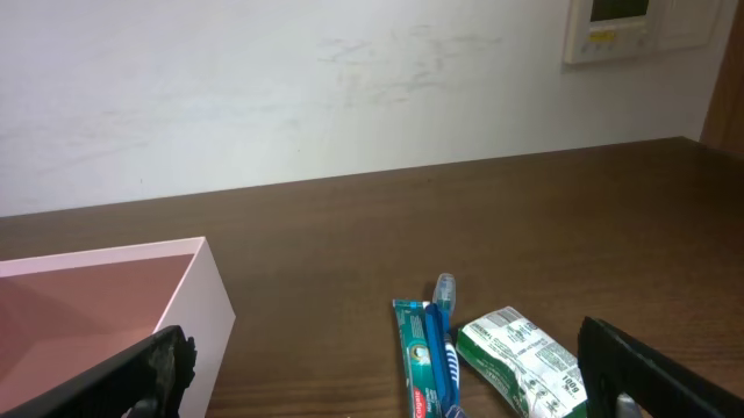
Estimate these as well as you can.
fingertip aim correction toward the green-and-white packet (mm) = right by 103, down by 124
the teal toothpaste tube side-to-side offset from the gripper axis (mm) = right by 34
depth reading for the teal toothpaste tube (mm) = 329
forward distance from fingertips along the approach axis to the green-and-white packet (mm) = 108
